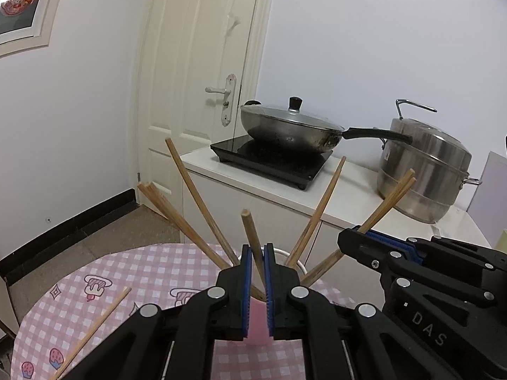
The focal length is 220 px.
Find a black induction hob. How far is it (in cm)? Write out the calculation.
Position in the image: (273, 158)
Edge pixels: (213, 152), (320, 171)
Size in pixels = sqrt((320 - 213)**2 + (171 - 152)**2) = 109 px
True size ~ 27.7 cm
Depth = focal length * true size / size in pixels = 220 * 27.7 / 109 = 55.9 cm
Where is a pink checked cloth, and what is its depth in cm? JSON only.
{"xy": [143, 282], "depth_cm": 28.4}
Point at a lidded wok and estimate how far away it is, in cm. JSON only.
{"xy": [290, 127], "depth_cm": 50.5}
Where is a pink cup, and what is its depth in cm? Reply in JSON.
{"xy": [257, 322], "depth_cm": 20.0}
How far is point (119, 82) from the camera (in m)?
1.13
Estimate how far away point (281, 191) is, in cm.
48.2
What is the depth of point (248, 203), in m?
0.50
